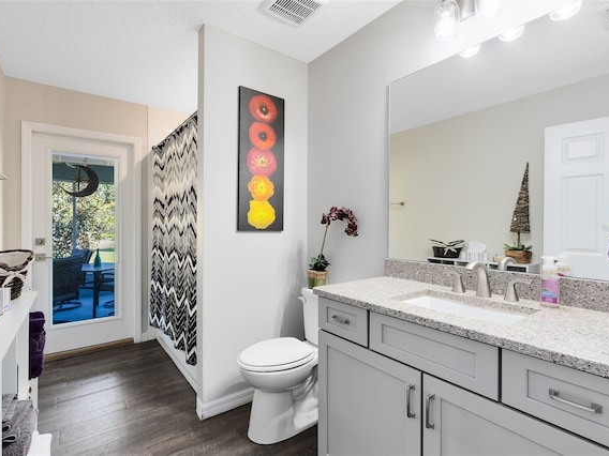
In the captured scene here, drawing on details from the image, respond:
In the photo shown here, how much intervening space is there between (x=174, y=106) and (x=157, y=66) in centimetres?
84

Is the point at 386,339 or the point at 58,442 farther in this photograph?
the point at 58,442

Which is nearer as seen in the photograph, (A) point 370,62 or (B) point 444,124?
(B) point 444,124

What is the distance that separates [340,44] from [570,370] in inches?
85.8

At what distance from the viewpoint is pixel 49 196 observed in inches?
113

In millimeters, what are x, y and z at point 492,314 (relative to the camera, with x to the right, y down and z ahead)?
(766, 351, 1326)

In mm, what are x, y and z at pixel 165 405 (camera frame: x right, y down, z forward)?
(-929, 1184, 2119)

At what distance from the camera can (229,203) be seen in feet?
6.86

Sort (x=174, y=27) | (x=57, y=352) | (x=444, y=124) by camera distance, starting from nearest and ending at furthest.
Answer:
(x=444, y=124)
(x=174, y=27)
(x=57, y=352)

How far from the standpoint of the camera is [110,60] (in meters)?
2.38

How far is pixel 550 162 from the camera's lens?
1312 mm

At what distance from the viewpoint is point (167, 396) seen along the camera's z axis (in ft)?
7.30

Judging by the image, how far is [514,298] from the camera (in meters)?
1.34

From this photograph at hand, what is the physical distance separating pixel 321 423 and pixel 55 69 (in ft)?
10.4

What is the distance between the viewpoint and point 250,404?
217cm

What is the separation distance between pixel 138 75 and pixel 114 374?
96.5 inches

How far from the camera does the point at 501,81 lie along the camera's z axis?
147 cm

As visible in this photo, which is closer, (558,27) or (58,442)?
(558,27)

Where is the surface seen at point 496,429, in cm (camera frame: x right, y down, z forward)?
(55, 58, 93)

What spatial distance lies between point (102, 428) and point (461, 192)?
2.41 meters

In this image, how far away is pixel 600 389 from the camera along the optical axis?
30.0 inches

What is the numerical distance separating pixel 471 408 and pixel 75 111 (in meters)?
3.62

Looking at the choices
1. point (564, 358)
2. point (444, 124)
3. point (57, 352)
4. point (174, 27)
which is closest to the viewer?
point (564, 358)
